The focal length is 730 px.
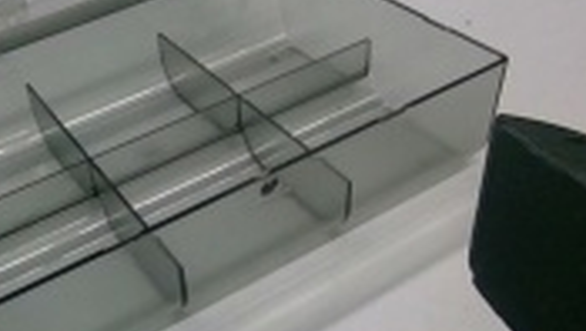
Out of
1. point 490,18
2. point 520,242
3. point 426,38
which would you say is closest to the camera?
point 520,242

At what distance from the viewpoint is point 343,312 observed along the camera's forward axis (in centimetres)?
21.9

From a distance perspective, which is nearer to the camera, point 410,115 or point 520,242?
point 520,242

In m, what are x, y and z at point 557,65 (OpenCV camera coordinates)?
(0.107, -0.041, 0.320)

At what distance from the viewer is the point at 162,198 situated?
0.828ft

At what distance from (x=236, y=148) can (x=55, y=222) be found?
0.229ft

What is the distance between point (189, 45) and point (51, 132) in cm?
7.7

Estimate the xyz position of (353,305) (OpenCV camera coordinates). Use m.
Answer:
(0.017, 0.042, 0.221)

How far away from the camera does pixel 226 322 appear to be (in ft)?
0.709

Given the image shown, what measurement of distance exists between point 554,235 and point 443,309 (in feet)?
0.426

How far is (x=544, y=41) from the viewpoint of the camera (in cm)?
33.4

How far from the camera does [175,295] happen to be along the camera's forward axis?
19.9 centimetres

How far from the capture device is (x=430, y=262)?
0.234 metres

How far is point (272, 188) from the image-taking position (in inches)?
7.91

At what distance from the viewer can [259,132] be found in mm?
257

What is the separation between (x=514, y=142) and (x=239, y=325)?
132mm

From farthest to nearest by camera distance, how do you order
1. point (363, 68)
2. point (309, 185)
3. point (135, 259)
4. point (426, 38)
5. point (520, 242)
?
point (363, 68) > point (426, 38) > point (309, 185) > point (135, 259) > point (520, 242)

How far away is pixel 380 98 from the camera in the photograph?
29.6 centimetres

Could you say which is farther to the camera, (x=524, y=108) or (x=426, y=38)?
(x=524, y=108)

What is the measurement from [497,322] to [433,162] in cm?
5.9

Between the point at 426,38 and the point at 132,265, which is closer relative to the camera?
the point at 132,265

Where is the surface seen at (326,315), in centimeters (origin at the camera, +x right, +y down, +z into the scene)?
(0.9, 4.5, 21.8)

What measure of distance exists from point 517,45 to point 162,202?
175mm
